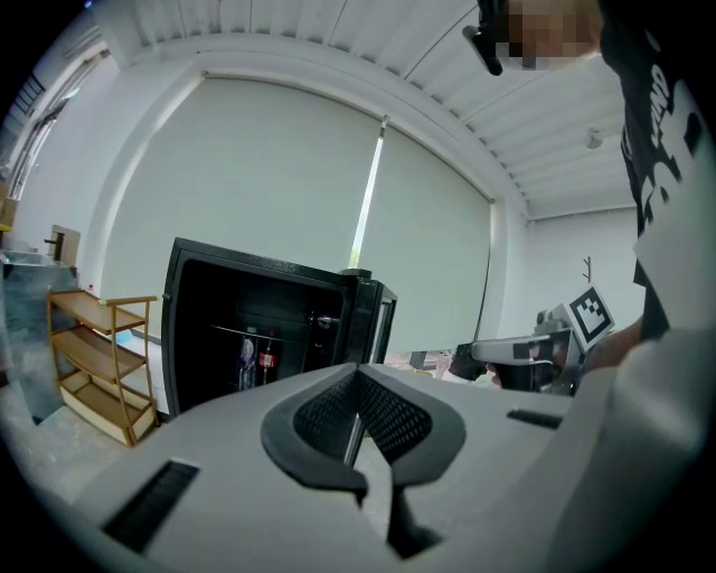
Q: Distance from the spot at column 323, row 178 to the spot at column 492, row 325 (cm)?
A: 231.5 cm
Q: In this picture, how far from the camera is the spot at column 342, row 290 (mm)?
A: 331 mm
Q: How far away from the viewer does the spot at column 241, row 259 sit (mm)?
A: 270 mm
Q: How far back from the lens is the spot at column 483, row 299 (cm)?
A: 181.8 cm
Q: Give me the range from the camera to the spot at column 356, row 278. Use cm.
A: 30.5 cm
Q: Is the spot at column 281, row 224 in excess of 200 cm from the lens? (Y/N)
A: N
